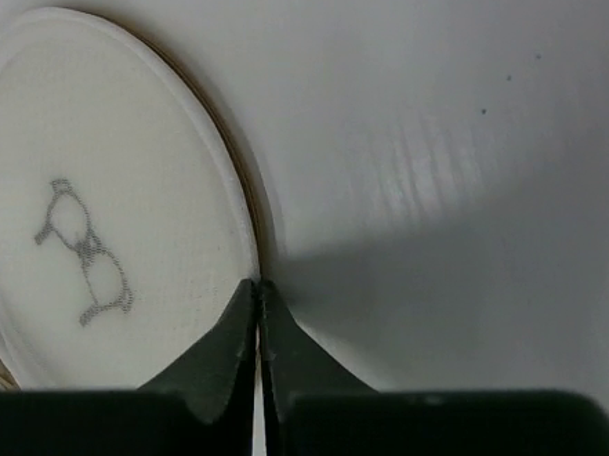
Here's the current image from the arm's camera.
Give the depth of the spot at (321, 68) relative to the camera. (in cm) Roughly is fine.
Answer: 13cm.
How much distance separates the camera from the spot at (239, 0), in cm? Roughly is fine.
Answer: 13cm.
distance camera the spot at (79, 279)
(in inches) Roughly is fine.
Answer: 8in.
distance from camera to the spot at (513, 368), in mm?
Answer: 119mm.
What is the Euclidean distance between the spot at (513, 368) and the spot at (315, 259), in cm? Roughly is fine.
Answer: 5cm.
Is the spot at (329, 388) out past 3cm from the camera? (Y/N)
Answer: Y.
